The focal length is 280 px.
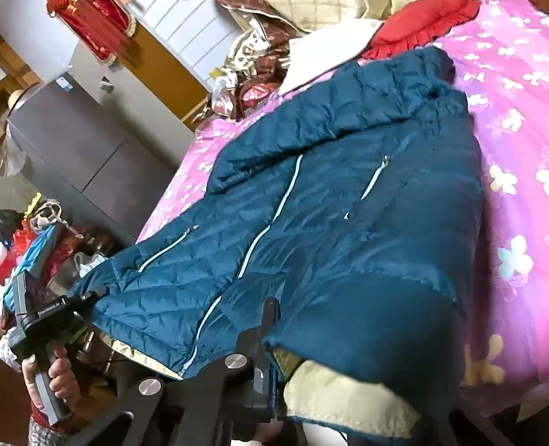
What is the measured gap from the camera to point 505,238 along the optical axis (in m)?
0.18

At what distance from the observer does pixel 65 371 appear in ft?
0.84

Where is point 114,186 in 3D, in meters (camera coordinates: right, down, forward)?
(-0.934, -0.222, 1.428)

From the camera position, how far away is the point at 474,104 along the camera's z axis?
0.960 ft

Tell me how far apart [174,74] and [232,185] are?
1.30 metres

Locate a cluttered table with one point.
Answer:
[9,259]

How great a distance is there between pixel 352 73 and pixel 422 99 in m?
0.19

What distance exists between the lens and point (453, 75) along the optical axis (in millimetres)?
360

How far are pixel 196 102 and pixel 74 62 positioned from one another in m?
1.15

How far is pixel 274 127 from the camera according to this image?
48.7 cm

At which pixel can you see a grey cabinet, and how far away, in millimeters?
[72, 141], 1235 millimeters

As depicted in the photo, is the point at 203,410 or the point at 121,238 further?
the point at 121,238

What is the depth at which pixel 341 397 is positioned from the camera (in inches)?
2.45

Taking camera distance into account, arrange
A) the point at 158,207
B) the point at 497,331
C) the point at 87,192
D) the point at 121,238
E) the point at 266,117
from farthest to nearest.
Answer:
1. the point at 121,238
2. the point at 87,192
3. the point at 158,207
4. the point at 266,117
5. the point at 497,331

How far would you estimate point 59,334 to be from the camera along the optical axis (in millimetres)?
280

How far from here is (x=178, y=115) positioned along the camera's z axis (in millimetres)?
1662

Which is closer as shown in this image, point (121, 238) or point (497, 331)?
point (497, 331)

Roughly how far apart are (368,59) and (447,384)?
0.83 meters

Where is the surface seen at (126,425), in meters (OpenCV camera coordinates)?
(-0.040, 0.053, 0.051)

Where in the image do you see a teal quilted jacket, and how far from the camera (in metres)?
(324, 195), 0.329 metres
